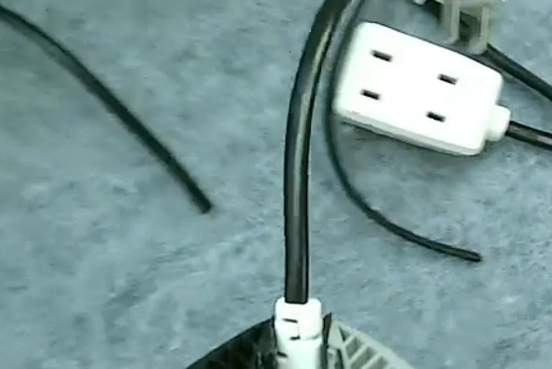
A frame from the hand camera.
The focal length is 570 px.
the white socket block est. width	3.1 cm
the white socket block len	5.8 cm
